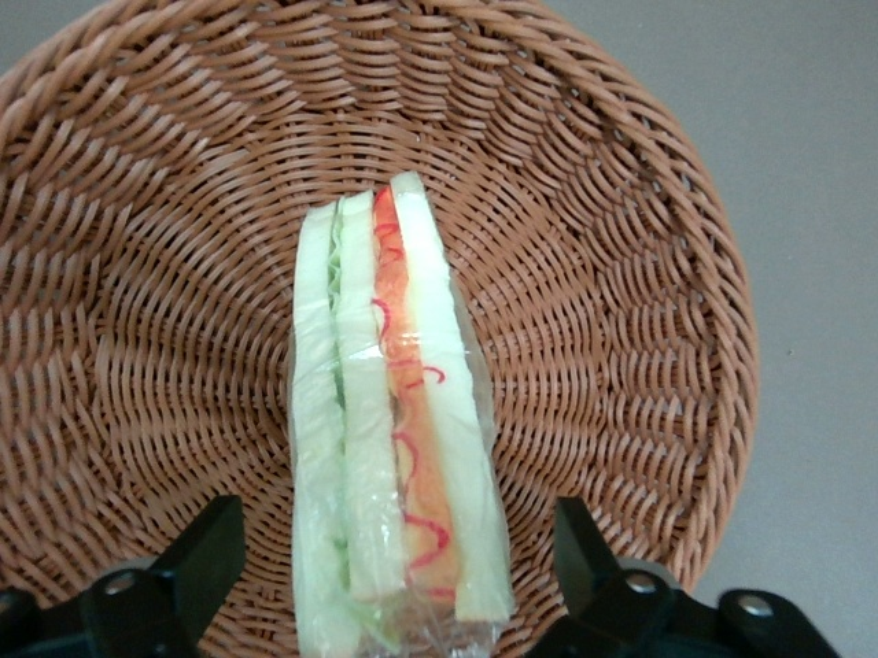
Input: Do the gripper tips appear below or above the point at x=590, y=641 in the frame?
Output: above
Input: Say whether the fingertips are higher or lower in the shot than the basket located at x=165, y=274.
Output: lower
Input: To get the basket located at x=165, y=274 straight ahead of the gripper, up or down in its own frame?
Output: up
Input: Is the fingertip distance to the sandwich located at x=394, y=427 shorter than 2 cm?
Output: no
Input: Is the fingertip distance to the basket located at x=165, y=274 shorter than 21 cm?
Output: yes
